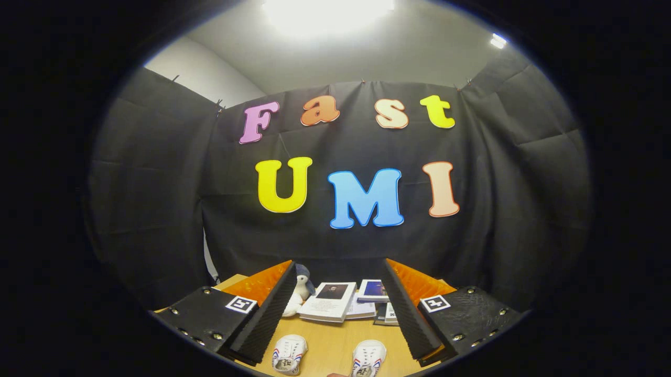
Prompt: please estimate depth for the spot at [328, 156]
[a] 51.2 cm
[b] 275.3 cm
[c] 89.7 cm
[d] 157.1 cm
Response: c

Prompt: If you stretched a string from the spot at [356, 307] straight to the spot at [331, 181], how long would it be?
[a] 15.0 cm
[b] 67.3 cm
[c] 31.8 cm
Response: b

Prompt: The spot at [331, 181] further away than the spot at [356, 307]?
[a] Yes
[b] No
Response: a

Prompt: What's the camera's distance to the spot at [327, 230]?
[a] 83.8 cm
[b] 53.6 cm
Response: a

Prompt: how far the spot at [344, 204] from the spot at [327, 230]
[a] 35.3 cm
[b] 17.3 cm
Response: b

Prompt: Camera-to-spot at [344, 204] range?
[a] 49.7 cm
[b] 142.1 cm
[c] 29.4 cm
[d] 84.1 cm
Response: d

Prompt: Guess how far the spot at [379, 195] is from the lens.
[a] 81.9 cm
[b] 515.1 cm
[c] 151.2 cm
[d] 279.1 cm
Response: a

Prompt: If I drew a straight line from the spot at [328, 156] to the spot at [269, 230], how long would it be?
[a] 120.9 cm
[b] 57.1 cm
Response: b

